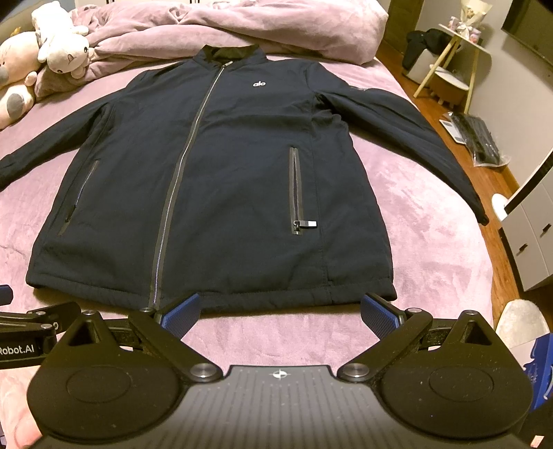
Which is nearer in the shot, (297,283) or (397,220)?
(297,283)

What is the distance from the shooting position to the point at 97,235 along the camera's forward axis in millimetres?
288

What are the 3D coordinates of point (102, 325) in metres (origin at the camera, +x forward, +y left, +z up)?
(0.067, 0.059, -0.030)

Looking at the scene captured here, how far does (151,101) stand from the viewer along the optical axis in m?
0.48

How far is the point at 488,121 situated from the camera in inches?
53.55

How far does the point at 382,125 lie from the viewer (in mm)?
418

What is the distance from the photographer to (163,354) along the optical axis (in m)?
0.06

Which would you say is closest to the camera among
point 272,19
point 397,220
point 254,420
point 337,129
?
point 254,420

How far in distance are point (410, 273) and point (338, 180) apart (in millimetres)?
164

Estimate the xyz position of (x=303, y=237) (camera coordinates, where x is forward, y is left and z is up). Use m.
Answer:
(0.304, -0.028, -0.005)

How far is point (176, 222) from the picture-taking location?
12.30 inches

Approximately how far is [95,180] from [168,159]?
135 millimetres

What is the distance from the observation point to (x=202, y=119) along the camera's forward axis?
0.44 m

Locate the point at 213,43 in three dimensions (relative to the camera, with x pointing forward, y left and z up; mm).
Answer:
(616, 206, 586)

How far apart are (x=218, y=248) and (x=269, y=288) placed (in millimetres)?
76

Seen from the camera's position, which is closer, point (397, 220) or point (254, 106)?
point (397, 220)

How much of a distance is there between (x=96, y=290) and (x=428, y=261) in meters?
0.44

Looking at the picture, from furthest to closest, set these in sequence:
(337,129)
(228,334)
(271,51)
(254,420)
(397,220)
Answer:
1. (271,51)
2. (337,129)
3. (397,220)
4. (228,334)
5. (254,420)

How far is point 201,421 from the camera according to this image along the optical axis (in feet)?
0.13

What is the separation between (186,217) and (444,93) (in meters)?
2.24

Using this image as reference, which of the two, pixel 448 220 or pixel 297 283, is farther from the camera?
pixel 448 220

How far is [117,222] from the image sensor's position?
0.998ft

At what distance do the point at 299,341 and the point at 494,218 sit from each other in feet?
4.91
